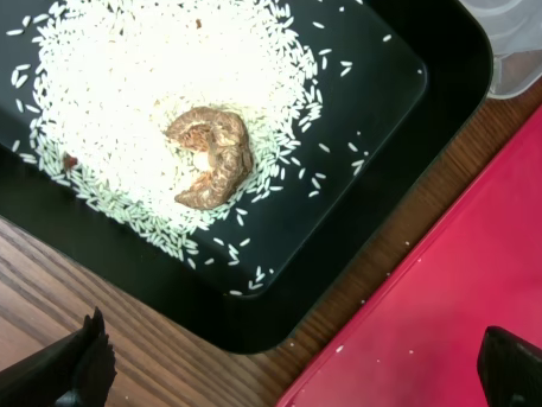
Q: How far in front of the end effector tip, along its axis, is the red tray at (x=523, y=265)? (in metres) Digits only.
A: 0.134
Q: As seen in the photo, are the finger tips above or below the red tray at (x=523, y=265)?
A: below
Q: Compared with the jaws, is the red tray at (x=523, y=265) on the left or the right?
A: right
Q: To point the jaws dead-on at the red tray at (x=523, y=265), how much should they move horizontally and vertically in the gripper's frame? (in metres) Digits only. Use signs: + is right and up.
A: 0.146, -0.066
